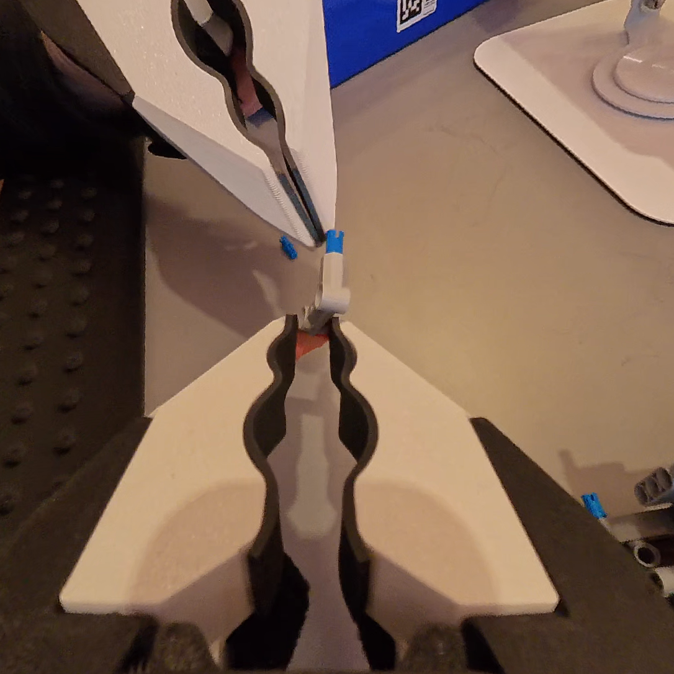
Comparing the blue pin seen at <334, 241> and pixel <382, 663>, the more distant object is pixel <382, 663>.
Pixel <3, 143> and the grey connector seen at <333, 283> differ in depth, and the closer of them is the grey connector seen at <333, 283>.
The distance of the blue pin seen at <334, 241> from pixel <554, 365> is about 14 cm.
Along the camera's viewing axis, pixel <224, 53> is 19 cm out.
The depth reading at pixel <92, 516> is 7 cm.
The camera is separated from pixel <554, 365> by 24 cm.
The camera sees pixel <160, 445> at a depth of 8 cm.
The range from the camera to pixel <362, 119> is 37 cm.
